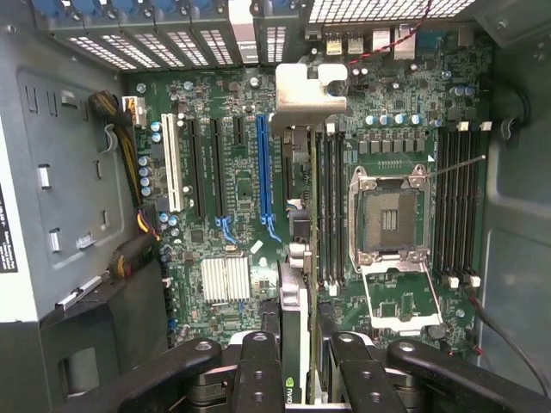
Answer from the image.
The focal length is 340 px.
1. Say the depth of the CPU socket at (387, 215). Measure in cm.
31.8 centimetres
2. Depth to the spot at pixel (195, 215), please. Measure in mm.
313 millimetres
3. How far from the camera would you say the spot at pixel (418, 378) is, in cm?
9.5 centimetres
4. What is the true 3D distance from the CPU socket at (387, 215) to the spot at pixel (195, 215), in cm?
17.9 centimetres
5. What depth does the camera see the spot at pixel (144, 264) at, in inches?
11.1 inches
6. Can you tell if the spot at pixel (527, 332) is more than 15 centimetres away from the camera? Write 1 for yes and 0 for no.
1
